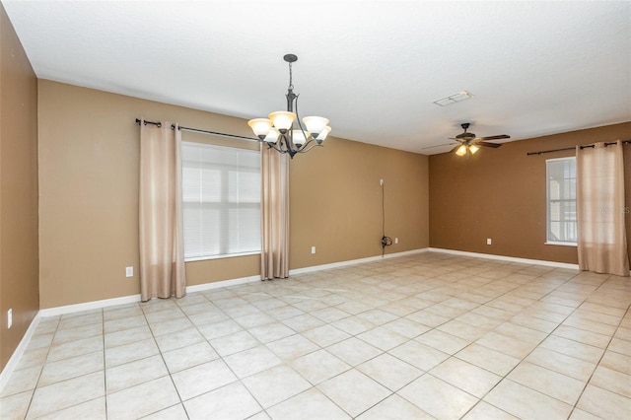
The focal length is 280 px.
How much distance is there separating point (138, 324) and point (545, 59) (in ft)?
16.0

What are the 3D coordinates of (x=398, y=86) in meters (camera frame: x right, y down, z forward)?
(0.99, -1.47, 3.37)

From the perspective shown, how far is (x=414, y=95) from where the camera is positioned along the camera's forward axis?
143 inches

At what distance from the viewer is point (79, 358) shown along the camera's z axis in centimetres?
232

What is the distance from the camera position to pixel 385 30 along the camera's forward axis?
231 centimetres

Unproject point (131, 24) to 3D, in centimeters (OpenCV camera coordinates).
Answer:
(-145, -147, 224)

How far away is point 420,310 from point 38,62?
482cm

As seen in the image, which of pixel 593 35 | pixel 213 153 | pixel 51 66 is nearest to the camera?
pixel 593 35

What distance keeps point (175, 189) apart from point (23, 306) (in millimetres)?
1864

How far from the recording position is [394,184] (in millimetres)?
6879

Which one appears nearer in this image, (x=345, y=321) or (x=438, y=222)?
(x=345, y=321)

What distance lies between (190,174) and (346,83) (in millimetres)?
2501

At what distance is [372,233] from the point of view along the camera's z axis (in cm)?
639

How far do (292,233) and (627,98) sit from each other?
5.09 m

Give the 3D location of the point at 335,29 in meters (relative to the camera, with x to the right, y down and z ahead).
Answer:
(0.16, -1.46, 2.28)

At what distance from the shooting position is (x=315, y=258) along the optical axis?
5.42m

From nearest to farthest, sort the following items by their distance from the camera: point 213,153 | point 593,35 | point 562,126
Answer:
point 593,35 → point 213,153 → point 562,126

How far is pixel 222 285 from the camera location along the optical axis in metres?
4.32

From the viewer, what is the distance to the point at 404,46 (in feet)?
8.34

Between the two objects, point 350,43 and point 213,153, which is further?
point 213,153

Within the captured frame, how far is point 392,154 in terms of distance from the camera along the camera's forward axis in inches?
270

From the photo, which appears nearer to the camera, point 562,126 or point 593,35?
point 593,35

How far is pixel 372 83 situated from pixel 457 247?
17.6 ft
